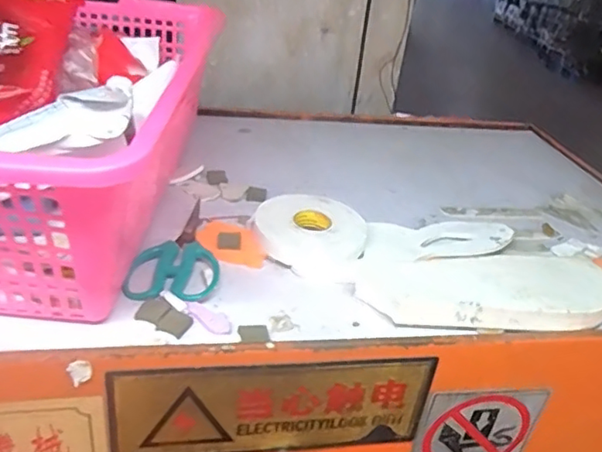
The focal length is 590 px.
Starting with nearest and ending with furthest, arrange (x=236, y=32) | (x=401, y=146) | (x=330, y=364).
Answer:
(x=330, y=364), (x=401, y=146), (x=236, y=32)

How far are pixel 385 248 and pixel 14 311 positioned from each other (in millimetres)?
358

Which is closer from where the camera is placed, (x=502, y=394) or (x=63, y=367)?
(x=63, y=367)

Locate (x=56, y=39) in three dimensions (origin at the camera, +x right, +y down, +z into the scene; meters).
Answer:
(-0.254, -0.193, 0.609)

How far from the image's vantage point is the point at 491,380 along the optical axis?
544mm

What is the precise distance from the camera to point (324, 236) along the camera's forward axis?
2.030 feet

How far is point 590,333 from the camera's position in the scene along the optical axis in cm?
55.0

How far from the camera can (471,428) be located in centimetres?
57.5

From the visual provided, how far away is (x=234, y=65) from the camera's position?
1.599 meters

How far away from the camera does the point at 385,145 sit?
2.989ft

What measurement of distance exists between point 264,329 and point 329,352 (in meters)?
0.060

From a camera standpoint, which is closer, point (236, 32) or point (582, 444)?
point (582, 444)

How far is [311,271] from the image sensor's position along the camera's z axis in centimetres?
58.9

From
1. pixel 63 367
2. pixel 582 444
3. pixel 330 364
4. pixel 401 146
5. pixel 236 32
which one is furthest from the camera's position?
pixel 236 32

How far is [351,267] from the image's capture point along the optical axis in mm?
590

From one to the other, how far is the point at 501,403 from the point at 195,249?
0.334 meters

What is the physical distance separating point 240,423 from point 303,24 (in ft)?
4.094

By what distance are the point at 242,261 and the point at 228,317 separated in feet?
0.307

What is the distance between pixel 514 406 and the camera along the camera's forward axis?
0.571m

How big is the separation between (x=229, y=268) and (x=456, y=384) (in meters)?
0.244

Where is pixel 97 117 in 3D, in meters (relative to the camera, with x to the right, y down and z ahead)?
(-0.192, -0.103, 0.553)

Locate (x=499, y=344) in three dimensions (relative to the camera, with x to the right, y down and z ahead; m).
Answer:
(0.178, 0.106, 0.525)

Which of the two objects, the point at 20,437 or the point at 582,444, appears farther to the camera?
the point at 582,444
